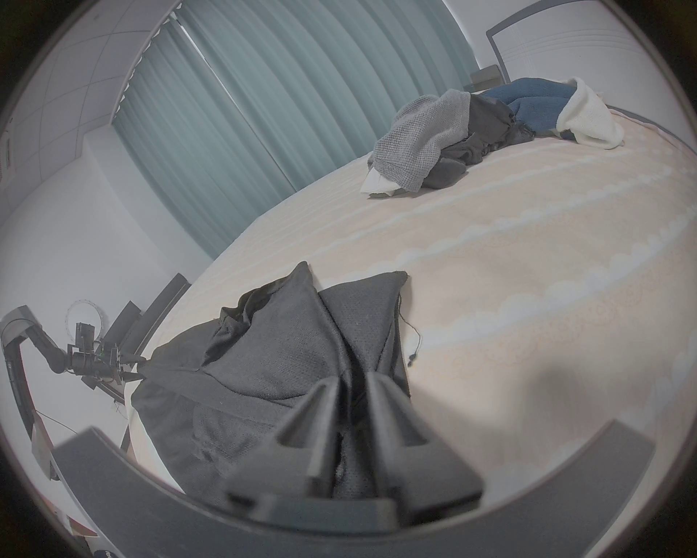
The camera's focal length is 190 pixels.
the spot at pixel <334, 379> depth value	4.0 in
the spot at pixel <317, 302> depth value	6.5 in
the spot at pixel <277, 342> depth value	6.2 in
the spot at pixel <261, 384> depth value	5.2 in
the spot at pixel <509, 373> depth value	2.5 in
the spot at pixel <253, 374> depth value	5.7 in
